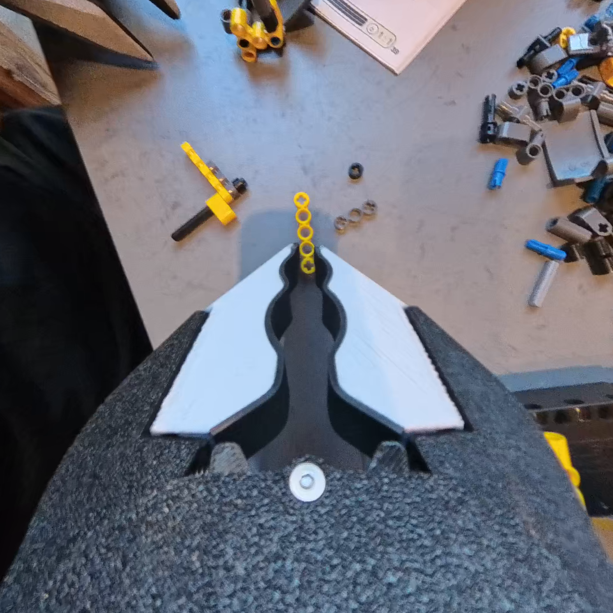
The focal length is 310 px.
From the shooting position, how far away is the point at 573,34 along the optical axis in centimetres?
14.3

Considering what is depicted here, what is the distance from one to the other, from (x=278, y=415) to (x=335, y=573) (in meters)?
0.033

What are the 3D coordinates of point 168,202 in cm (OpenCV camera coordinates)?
(-7.3, -5.6, 16.3)

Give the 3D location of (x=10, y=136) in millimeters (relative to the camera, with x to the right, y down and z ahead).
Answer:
(-268, -155, 275)

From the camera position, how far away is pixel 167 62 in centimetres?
16.4

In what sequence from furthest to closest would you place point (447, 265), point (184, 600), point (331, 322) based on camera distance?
point (447, 265)
point (331, 322)
point (184, 600)

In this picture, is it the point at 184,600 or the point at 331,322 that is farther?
the point at 331,322

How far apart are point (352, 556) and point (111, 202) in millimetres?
185

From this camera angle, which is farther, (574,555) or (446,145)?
(446,145)

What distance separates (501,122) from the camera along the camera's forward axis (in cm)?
15.2

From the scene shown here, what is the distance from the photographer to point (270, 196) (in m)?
0.160

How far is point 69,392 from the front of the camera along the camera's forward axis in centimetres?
20.4

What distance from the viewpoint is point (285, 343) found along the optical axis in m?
0.158

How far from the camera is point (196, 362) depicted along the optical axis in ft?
0.261

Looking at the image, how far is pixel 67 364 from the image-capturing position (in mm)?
206

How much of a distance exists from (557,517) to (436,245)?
123 millimetres

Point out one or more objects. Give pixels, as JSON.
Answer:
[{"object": "small black ring", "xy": [356, 170]}]

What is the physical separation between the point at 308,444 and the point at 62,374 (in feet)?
0.528
